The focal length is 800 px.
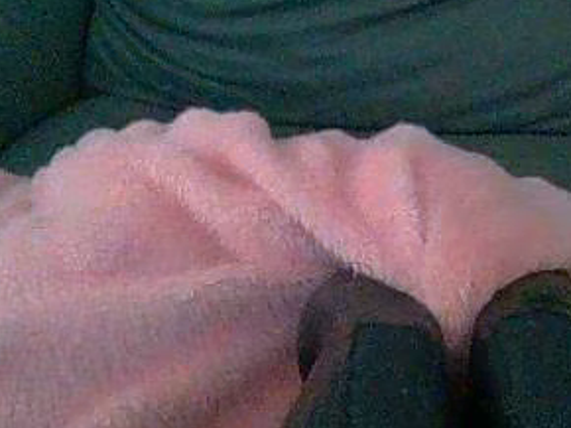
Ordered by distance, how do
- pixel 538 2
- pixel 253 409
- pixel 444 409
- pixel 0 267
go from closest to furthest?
pixel 444 409 < pixel 253 409 < pixel 0 267 < pixel 538 2

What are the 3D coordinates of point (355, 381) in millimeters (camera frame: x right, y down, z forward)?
(6, 15, 69)

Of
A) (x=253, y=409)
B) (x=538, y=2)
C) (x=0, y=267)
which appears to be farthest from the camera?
(x=538, y=2)

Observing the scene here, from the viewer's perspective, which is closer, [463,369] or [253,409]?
[463,369]

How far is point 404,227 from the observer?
96mm

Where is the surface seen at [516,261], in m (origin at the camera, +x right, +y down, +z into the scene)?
(0.027, 0.006, 0.090)

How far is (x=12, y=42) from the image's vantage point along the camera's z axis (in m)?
0.701

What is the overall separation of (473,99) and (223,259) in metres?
0.609

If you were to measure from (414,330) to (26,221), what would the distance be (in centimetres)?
8.0

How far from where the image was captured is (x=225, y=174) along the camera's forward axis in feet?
0.392

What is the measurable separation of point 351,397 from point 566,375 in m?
0.019

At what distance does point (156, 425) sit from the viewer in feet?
0.310

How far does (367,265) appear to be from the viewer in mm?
96

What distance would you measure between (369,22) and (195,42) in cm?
15.4

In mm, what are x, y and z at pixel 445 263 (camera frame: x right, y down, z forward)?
(18, 6, 89)

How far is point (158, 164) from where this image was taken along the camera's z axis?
0.122m

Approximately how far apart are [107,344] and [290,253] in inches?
1.03

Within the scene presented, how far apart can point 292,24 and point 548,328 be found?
0.638 meters

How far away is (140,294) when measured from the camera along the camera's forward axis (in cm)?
10.7

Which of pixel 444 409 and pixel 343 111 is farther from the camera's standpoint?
pixel 343 111

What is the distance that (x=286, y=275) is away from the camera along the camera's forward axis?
0.107 m

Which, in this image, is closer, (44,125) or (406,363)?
(406,363)

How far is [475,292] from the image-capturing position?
86 millimetres
